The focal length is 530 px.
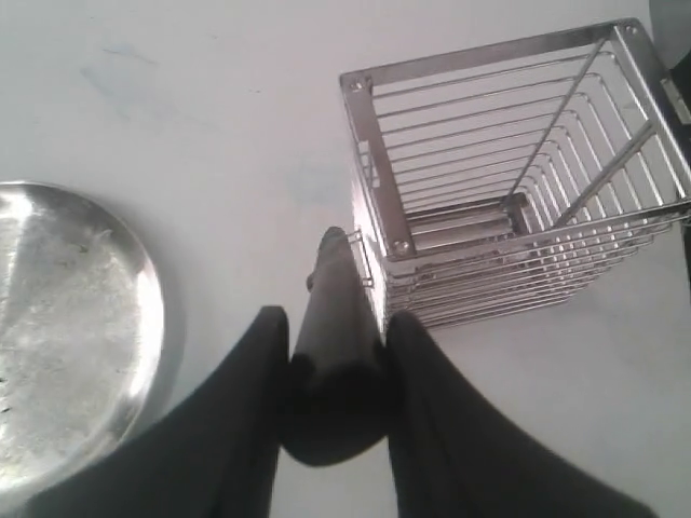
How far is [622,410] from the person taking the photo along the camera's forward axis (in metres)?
0.395

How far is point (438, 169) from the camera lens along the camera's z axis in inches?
18.94

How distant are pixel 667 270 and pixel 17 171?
1.835 ft

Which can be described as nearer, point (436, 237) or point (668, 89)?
point (668, 89)

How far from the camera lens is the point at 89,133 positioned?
1.607 feet

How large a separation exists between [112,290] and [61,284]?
0.042 metres

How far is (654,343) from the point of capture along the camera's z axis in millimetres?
413

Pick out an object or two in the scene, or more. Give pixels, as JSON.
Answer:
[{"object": "knife", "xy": [333, 372]}]

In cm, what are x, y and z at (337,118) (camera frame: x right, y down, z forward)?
(-0.6, -11.0, 49.6)

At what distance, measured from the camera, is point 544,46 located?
0.881 ft

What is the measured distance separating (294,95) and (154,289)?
8.63 inches

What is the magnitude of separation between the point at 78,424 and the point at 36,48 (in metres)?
0.369

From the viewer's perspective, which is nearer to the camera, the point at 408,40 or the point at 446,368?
the point at 446,368

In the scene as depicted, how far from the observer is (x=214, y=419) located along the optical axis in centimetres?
7.7

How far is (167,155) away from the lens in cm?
47.9

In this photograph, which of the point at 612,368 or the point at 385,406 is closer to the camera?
the point at 385,406

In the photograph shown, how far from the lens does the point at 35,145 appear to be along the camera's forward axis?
1.594ft

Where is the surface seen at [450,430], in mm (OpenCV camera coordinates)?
(15, 27, 74)
